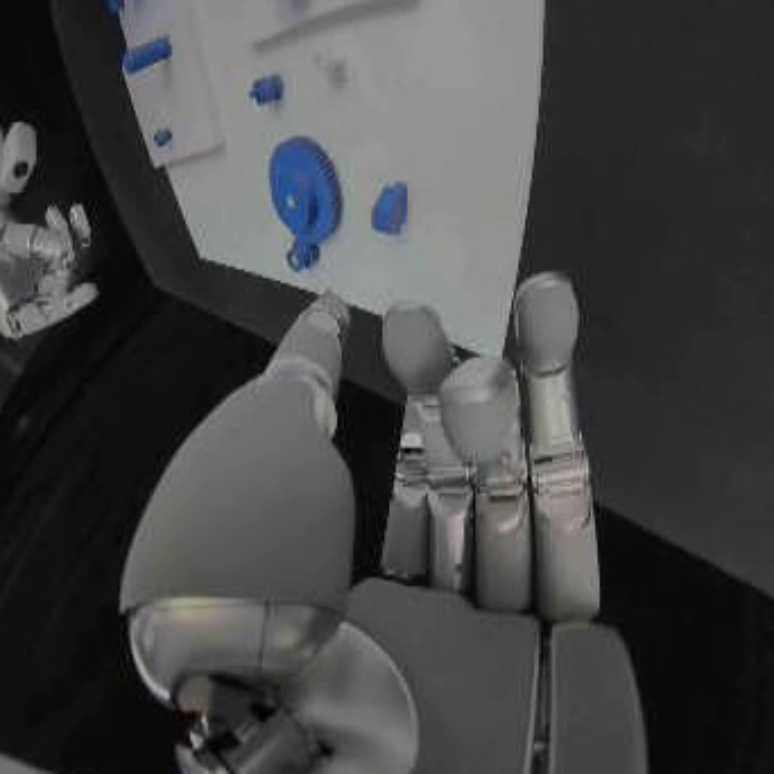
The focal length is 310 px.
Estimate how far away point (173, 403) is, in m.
0.766
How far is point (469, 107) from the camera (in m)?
0.100
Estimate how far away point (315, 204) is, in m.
0.161
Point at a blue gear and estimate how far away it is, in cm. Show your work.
Position in the image: (304, 188)
Edge pixels: (292, 138), (318, 243)
Apparent size = √((318 - 292)² + (243 - 138)²) = 108 px
Actual size ≈ 5.3 cm
Depth = focal length × actual size / apparent size = 310 × 5.3 / 108 = 15.2 cm
